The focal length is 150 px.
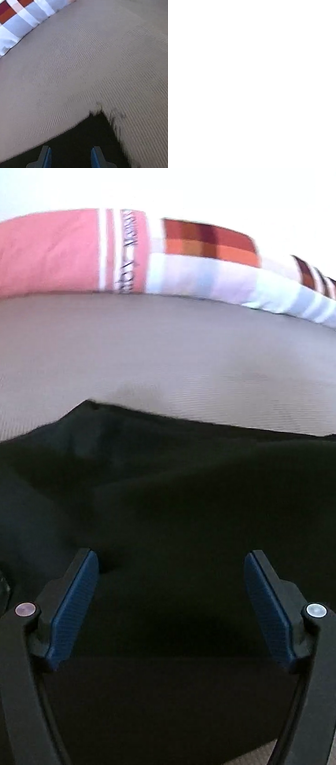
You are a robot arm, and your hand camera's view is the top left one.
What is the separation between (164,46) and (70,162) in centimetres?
21.5

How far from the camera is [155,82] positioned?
0.578ft

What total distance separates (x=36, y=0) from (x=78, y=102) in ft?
1.055

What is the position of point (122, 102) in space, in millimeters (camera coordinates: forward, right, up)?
(180, 48, -22)

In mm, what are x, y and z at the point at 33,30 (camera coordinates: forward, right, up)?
(420, -147, 170)

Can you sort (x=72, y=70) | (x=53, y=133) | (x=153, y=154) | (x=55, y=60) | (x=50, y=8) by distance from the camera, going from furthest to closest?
(x=50, y=8) > (x=55, y=60) > (x=72, y=70) > (x=53, y=133) > (x=153, y=154)

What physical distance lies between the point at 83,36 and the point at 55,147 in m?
0.215

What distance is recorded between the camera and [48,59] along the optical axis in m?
0.299

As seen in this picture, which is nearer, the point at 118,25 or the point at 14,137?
the point at 14,137

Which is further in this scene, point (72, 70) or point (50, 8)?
point (50, 8)

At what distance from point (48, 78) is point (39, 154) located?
13.5 centimetres

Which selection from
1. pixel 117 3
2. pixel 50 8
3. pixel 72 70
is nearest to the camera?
pixel 72 70

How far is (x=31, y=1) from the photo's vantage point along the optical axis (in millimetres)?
348

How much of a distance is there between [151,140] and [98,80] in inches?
4.42

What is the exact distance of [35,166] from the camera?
8.2 cm

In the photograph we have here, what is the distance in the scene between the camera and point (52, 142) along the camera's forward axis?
18.8cm

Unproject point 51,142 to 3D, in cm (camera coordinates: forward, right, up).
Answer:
(18.9, -4.5, -8.0)

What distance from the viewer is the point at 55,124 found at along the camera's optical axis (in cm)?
20.4

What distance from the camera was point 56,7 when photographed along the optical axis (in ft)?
1.304

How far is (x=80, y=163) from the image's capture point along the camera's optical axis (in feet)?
0.510

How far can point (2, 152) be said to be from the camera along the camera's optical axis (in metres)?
0.219

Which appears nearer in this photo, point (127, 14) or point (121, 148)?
point (121, 148)

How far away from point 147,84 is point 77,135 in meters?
0.112
